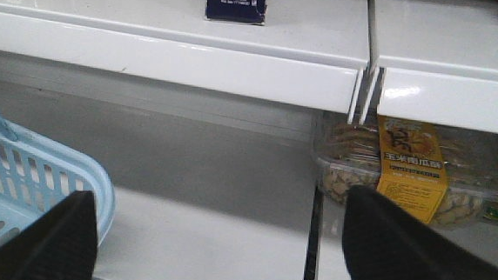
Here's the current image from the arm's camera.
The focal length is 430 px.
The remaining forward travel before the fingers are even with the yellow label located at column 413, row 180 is 33.7 centimeters.
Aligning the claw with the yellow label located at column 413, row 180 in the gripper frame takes 23.0 centimeters right and 18.3 centimeters down.
